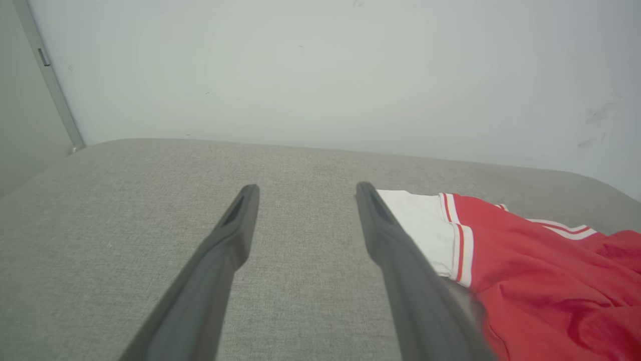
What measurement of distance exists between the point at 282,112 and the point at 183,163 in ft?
0.942

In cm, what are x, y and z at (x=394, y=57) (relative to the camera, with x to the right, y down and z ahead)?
(17.0, -25.8, 54.4)

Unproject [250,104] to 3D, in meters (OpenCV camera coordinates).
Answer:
(-0.162, -0.165, 0.586)

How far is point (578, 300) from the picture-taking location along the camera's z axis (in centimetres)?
20.2

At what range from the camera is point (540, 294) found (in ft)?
0.680

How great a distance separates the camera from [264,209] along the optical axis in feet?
0.974

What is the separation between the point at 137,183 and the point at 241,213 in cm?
31.7

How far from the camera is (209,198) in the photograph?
304mm

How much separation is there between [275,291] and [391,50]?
0.531 meters

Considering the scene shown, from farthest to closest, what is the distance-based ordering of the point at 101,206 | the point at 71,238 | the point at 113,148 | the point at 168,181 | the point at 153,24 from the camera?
the point at 153,24
the point at 113,148
the point at 168,181
the point at 101,206
the point at 71,238

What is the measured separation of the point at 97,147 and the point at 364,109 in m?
0.543

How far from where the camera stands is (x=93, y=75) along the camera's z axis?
21.20 inches

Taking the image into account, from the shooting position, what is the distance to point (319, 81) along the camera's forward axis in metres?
0.565

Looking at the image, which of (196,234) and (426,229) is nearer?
(196,234)

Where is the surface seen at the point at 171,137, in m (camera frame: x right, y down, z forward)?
(-0.376, -0.091, 0.623)

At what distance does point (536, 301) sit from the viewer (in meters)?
0.208

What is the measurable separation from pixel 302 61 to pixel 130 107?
0.429 m

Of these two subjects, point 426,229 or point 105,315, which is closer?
point 105,315

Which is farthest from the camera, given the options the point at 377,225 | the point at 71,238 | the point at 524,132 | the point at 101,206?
the point at 524,132

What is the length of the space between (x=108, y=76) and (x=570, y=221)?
92.0 centimetres

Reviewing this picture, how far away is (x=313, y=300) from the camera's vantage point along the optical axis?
211mm

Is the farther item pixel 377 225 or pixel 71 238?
pixel 71 238

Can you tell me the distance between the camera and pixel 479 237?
0.253 meters
